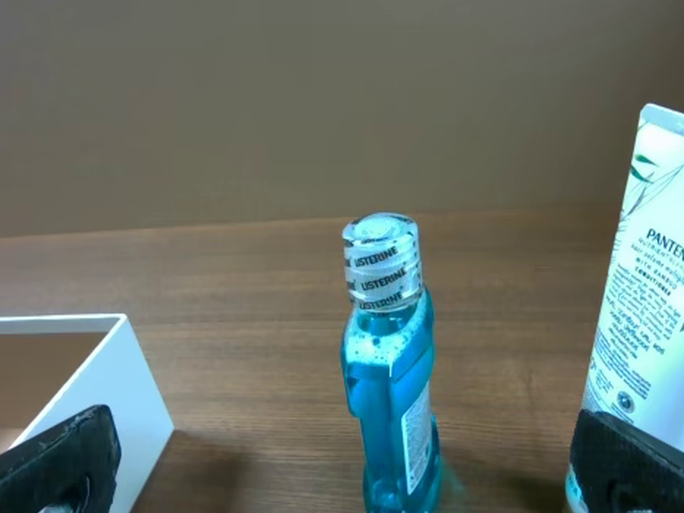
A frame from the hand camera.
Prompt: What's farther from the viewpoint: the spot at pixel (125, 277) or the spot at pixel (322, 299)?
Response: the spot at pixel (125, 277)

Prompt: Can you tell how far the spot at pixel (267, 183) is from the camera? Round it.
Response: around 63 centimeters

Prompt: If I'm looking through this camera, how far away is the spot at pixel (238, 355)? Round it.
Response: around 41 centimeters

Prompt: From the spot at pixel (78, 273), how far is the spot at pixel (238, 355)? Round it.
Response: around 30 centimeters

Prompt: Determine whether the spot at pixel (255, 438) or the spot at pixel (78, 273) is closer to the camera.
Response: the spot at pixel (255, 438)

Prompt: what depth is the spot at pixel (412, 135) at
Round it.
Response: around 57 centimeters

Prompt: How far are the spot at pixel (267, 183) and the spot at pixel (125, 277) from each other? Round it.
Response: around 21 centimeters

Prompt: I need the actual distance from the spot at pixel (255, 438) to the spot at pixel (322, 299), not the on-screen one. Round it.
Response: around 17 centimeters

